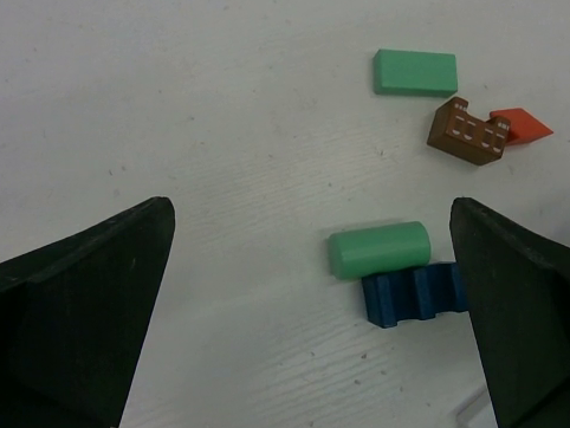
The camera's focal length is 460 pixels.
Once the picture is given a quarter turn to the left, is the red wedge positioned lower or higher than the green cylinder at (377,248)? Higher.
In a y-up frame laid over the photo, is the y component of the offset vector from the green cylinder at (377,248) toward the red wedge negative or positive? Positive.
Sliding the green flat block at (415,72) straight sideways in the image until it meets the red wedge, which direction would it travel: left or right? Right.
Hooking the green cylinder at (377,248) and towing it leftward across the picture would take it which way, away from the centre or toward the centre? Toward the centre.
If this photo were printed on thin paper and viewed from the front, which side would the green flat block at (415,72) be on, left or right? Right.
